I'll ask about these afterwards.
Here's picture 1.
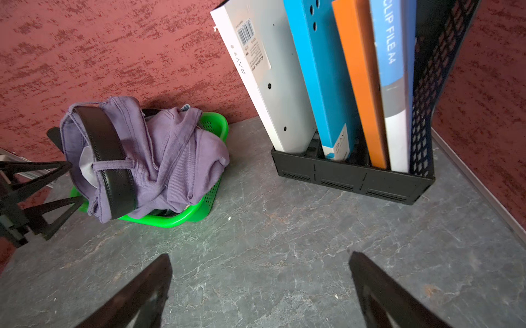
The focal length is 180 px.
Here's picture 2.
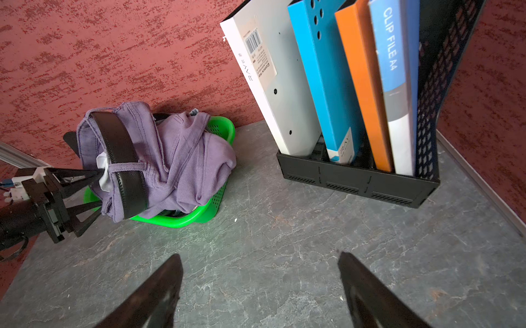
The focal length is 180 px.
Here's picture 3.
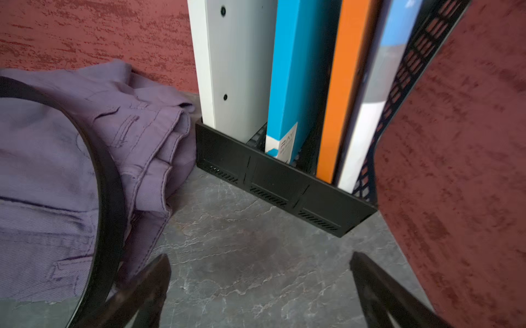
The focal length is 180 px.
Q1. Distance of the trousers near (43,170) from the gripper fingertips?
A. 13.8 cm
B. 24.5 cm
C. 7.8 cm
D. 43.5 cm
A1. B

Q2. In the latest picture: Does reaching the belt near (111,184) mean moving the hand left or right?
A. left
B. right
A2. A

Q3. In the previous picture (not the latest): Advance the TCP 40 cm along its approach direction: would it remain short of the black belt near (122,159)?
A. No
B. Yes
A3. A

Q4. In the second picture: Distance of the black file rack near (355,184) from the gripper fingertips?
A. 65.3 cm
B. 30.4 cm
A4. B

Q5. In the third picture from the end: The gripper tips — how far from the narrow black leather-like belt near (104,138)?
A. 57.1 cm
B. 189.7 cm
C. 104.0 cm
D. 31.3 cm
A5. D

